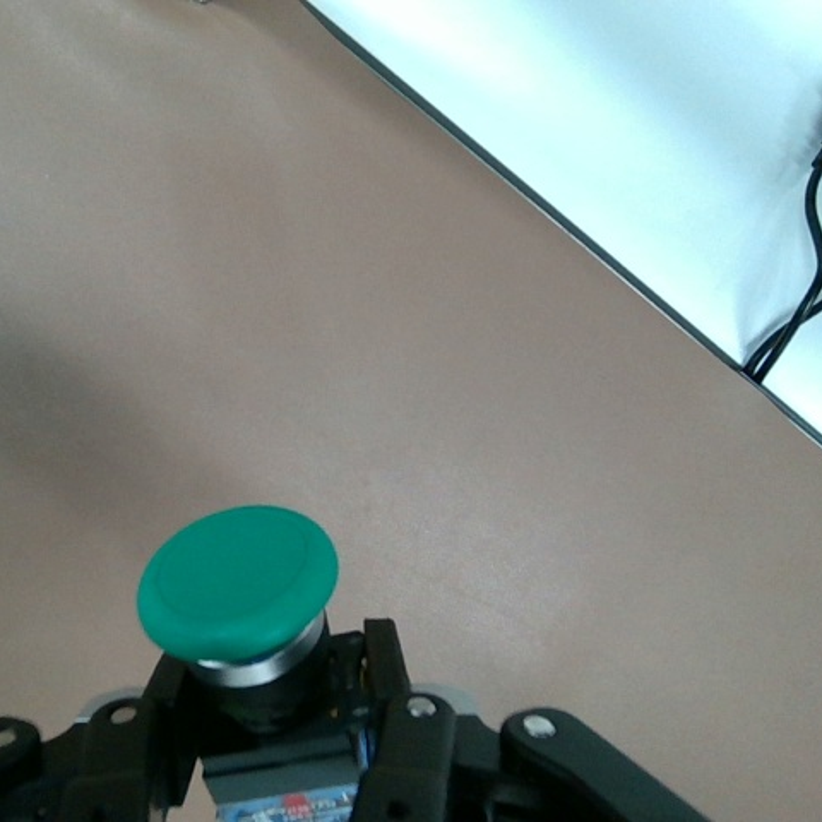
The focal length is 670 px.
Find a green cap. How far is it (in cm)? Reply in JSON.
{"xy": [244, 577], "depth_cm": 12.6}
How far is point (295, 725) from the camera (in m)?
0.130
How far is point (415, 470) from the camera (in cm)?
39.9
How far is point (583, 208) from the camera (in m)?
0.423
